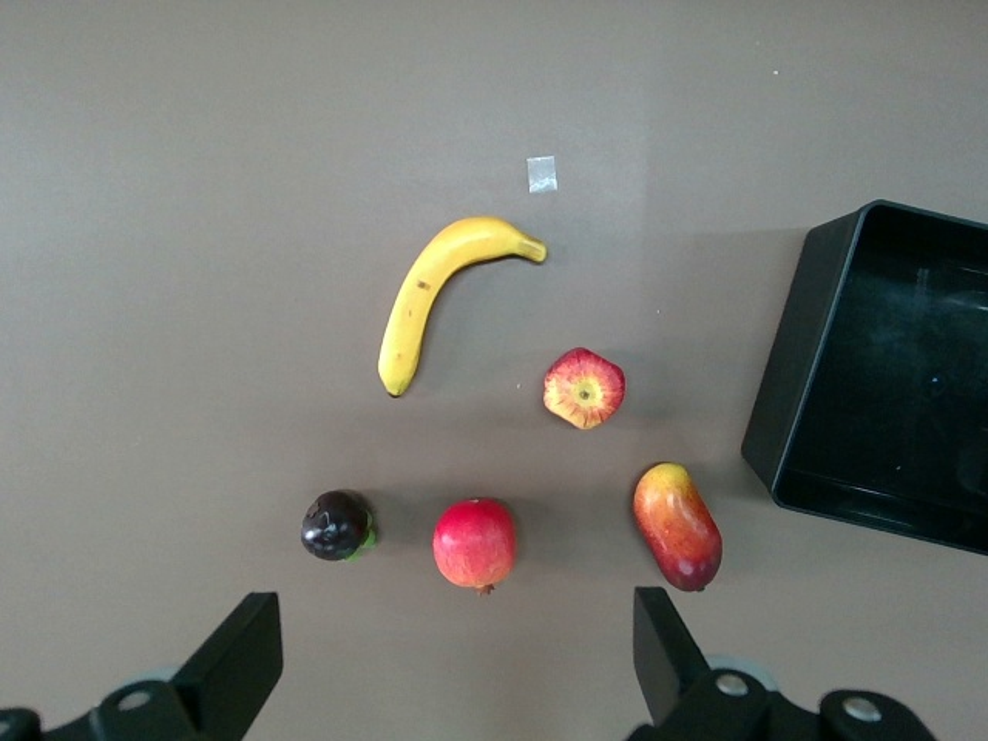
* **length estimate for the red-and-yellow mango:** 11.4 centimeters
* **the small dark fruit breadth:** 6.8 centimeters
* **the red-and-yellow mango grasp width:** 6.2 centimeters
* **Euclidean the red pomegranate near column 474, row 544–the small paper scrap near column 541, row 173:** 32.8 centimeters
* **estimated width of the small red apple:** 6.5 centimeters
* **3D distance between the small dark fruit near column 335, row 527 and the yellow banana near column 431, row 290:** 22.4 centimeters
* **the small red apple near column 585, row 388 to the red-and-yellow mango near column 678, row 527 straight line:** 15.5 centimeters
